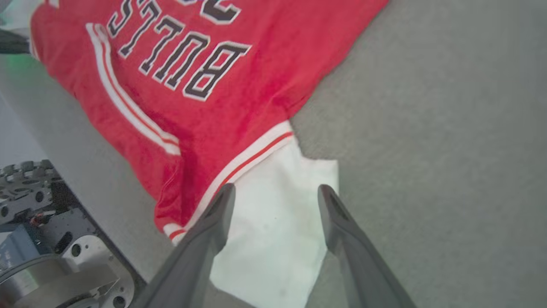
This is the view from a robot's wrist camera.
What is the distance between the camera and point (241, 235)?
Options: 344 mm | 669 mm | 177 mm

177 mm

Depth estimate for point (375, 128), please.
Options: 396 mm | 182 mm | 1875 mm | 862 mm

182 mm

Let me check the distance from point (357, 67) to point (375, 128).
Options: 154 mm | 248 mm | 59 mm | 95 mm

59 mm

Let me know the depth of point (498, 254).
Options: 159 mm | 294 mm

159 mm

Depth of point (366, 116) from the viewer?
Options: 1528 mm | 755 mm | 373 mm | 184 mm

184 mm

